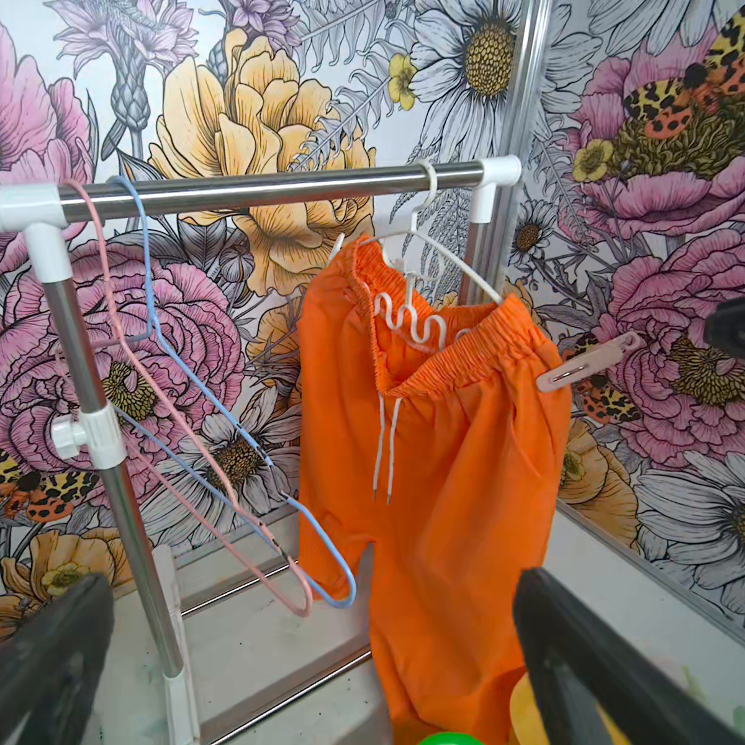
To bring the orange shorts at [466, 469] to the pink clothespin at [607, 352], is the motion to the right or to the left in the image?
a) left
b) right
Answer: b
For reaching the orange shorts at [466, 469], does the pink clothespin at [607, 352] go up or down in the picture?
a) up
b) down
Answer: b
